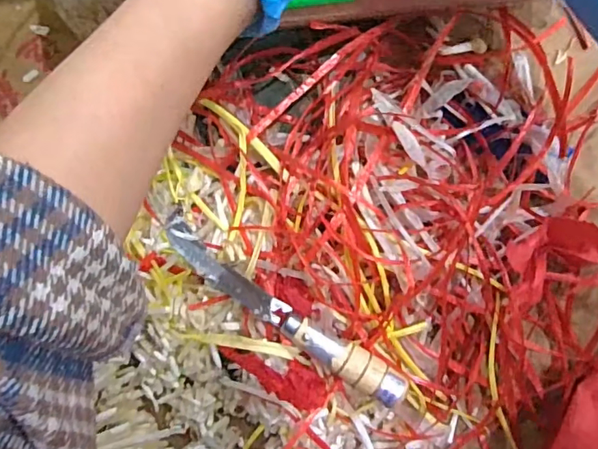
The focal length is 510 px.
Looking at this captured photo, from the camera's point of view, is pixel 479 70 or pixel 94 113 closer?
pixel 94 113

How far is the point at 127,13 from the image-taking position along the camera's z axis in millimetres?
216

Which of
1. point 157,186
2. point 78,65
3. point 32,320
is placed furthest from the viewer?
point 157,186

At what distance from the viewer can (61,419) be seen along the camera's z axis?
20.6 cm

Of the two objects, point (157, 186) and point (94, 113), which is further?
point (157, 186)

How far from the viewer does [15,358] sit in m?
0.193

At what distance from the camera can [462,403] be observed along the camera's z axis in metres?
0.376

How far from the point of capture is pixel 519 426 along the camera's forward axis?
14.29 inches

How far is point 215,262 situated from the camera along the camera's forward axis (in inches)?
14.34

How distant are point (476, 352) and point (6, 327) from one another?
30.1 centimetres

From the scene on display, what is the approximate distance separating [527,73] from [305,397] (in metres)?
0.278

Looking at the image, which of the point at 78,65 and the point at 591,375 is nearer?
the point at 78,65

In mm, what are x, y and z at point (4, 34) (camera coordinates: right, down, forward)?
(-225, -145, 390)

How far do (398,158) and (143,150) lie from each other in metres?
0.194

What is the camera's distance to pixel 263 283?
36.4 cm

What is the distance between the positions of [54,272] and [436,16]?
0.992ft

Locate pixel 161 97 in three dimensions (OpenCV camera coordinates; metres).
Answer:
(-0.059, -0.054, 0.218)

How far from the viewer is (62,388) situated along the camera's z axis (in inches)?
8.50

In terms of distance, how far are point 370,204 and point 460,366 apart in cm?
13.8

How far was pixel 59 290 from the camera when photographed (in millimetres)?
197

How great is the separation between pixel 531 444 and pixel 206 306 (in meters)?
0.250

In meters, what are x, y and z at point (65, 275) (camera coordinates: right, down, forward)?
(-0.092, 0.020, 0.200)

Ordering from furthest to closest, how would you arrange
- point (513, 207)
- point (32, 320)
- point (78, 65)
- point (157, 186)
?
1. point (157, 186)
2. point (513, 207)
3. point (78, 65)
4. point (32, 320)
